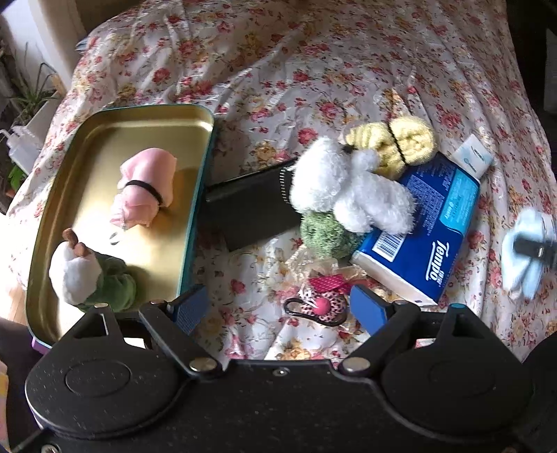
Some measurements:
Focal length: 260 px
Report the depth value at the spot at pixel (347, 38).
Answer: 0.387 m
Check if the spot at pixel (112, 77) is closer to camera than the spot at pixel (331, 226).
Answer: Nope
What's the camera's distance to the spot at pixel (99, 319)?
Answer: 0.073 m
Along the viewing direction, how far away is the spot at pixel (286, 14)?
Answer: 0.358 m
